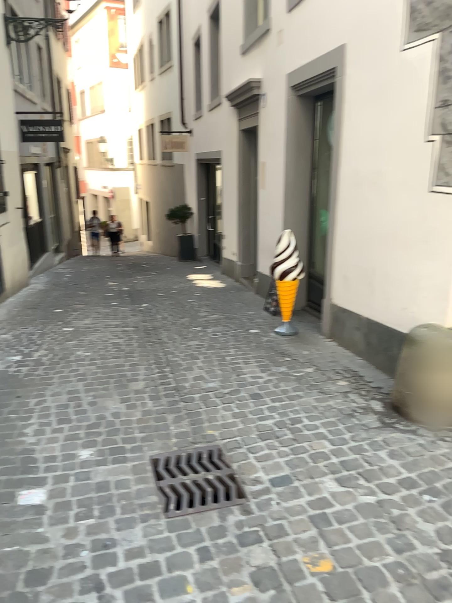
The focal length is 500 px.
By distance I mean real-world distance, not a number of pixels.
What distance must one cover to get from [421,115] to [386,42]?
66 centimetres

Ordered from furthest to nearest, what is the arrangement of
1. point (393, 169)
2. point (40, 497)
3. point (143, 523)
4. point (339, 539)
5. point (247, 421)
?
point (393, 169) → point (247, 421) → point (40, 497) → point (143, 523) → point (339, 539)

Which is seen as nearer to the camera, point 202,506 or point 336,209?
point 202,506

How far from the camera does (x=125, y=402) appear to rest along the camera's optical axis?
315 cm

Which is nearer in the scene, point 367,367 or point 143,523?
point 143,523

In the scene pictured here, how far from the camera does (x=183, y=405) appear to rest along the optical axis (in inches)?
123

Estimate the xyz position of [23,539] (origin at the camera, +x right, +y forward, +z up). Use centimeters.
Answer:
(-80, 196, -94)

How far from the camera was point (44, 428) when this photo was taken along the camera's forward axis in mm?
2826

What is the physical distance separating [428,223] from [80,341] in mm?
3072

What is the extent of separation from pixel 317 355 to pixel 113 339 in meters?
1.87

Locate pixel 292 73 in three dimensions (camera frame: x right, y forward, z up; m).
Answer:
(0.63, 4.88, 2.20)

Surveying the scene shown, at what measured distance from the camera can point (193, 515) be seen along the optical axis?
2102 millimetres

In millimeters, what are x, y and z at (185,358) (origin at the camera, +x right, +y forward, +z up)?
(-327, 4004, -465)

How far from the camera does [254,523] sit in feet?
6.65

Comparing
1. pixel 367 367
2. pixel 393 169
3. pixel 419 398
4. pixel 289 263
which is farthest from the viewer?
pixel 289 263

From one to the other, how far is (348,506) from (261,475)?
0.43 meters

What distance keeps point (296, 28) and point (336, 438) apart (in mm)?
3969

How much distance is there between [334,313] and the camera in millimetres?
4281

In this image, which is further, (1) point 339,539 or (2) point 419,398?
(2) point 419,398

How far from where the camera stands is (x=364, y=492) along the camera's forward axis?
2.17 metres

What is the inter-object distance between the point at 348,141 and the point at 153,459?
268 centimetres

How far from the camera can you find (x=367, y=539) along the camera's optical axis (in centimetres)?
189

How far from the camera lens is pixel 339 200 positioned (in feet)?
13.2
